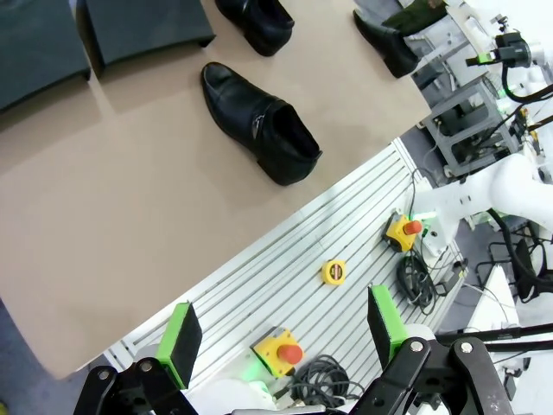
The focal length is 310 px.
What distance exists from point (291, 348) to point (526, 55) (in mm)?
874

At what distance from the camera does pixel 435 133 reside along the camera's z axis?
246.5 centimetres

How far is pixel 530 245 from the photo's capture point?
2.501 meters

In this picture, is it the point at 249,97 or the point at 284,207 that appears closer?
the point at 249,97

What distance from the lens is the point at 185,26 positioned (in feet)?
1.552

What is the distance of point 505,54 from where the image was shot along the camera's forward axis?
0.537 m

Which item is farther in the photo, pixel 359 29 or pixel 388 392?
pixel 359 29

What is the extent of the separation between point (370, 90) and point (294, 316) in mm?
619

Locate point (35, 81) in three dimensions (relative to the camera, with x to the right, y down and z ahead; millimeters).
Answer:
(-351, -190, 327)

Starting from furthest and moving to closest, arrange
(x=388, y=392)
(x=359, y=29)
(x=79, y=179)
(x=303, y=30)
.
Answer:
(x=359, y=29) → (x=303, y=30) → (x=79, y=179) → (x=388, y=392)

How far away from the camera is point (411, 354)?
83 millimetres

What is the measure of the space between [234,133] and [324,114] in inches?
9.68

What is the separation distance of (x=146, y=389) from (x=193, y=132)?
48.0 cm

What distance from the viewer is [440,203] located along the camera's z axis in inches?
33.69

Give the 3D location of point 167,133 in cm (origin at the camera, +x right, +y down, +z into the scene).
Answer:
(-18.4, -13.2, 48.9)

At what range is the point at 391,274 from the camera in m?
0.858

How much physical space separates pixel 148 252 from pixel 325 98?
0.512 metres

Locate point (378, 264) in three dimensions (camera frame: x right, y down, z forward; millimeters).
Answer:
(282, 143, 839)

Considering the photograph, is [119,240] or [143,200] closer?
[119,240]

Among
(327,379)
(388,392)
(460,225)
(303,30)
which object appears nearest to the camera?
(388,392)

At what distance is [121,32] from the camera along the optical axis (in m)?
0.407

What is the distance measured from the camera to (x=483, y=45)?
169.8cm

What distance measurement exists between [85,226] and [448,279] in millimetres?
1053
